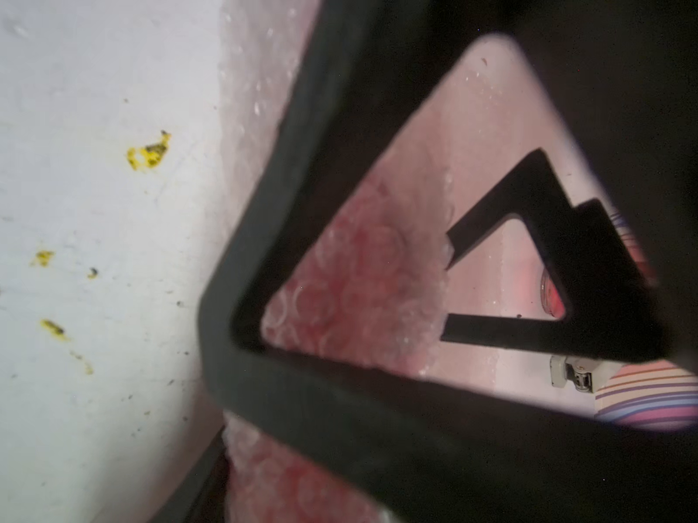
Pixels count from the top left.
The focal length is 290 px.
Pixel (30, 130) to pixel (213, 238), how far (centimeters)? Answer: 4.8 centimeters
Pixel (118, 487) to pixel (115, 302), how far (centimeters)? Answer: 4.9 centimeters
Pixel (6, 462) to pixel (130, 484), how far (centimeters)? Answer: 2.9 centimeters
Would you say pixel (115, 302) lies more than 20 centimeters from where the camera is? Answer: No
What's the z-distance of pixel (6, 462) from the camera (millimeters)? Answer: 64 millimeters
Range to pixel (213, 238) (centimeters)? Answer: 9.3 centimeters
